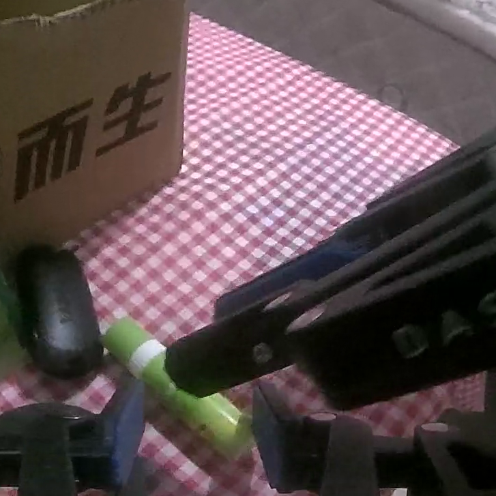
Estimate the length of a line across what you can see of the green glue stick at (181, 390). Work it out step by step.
Real span ≈ 6.7 cm
Endpoints: (109, 328), (249, 447)
Apparent span = √((249 - 109)² + (447 - 328)²) = 184 px
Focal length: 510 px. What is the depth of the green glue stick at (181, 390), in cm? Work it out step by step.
Distance from the camera = focal length × real span / apparent span = 510 × 6.7 / 184 = 18.6 cm
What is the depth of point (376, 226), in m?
0.147
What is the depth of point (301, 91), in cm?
32.4
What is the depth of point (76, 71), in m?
0.170
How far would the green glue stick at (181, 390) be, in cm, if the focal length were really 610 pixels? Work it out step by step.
Distance from the camera = focal length × real span / apparent span = 610 × 6.7 / 184 = 22.2 cm
